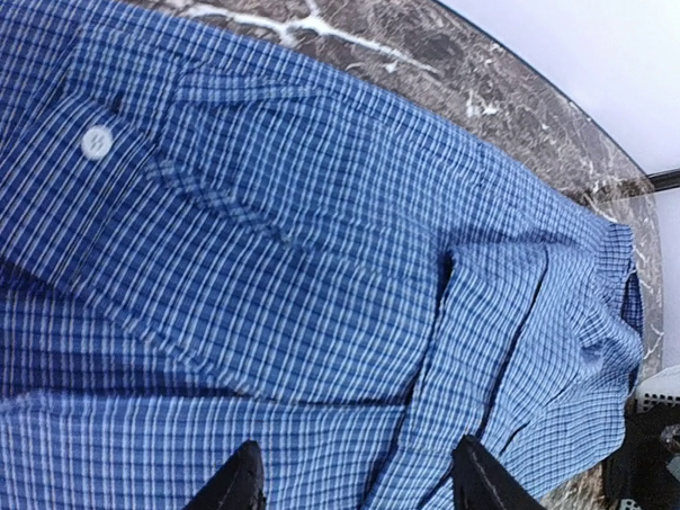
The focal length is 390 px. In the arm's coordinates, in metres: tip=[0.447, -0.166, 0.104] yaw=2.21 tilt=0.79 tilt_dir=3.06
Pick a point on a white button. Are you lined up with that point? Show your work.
White button: pixel (96, 143)
Spot straight below the gripper: (262, 401)
Gap right in the image ≈ -0.075 m
Gap up in the image ≈ 0.102 m
Image right, in the arm's axes = (cos(yaw), sin(yaw)) = (cos(2.21), sin(2.21)) = (-0.597, 0.803)
Image up, in the arm's axes = (-sin(yaw), cos(yaw)) = (-0.803, -0.597)
Move = gap right × image right + gap up × image up = -0.075 × (-0.597, 0.803) + 0.102 × (-0.803, -0.597) = (-0.037, -0.121) m
Goal = tip + move = (0.447, -0.166) + (-0.037, -0.121) = (0.410, -0.287) m
Distance to move = √((-0.037)² + (-0.121)²) = 0.127 m
Lined up (within 0.02 m)? 0.127 ≥ 0.02, so no
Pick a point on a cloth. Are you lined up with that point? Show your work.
Cloth: pixel (294, 265)
Spot straight below the gripper: (262, 401)
Gap right in the image ≈ 0.016 m
Gap up in the image ≈ 0.059 m
Image right, in the arm's axes = (cos(yaw), sin(yaw)) = (cos(2.21), sin(2.21)) = (-0.597, 0.803)
Image up, in the arm's axes = (-sin(yaw), cos(yaw)) = (-0.803, -0.597)
Move = gap right × image right + gap up × image up = 0.016 × (-0.597, 0.803) + 0.059 × (-0.803, -0.597) = (-0.057, -0.022) m
Goal = tip + move = (0.447, -0.166) + (-0.057, -0.022) = (0.390, -0.188) m
Distance to move = √((-0.057)² + (-0.022)²) = 0.061 m
Lined up (within 0.02 m)? 0.061 ≥ 0.02, so no
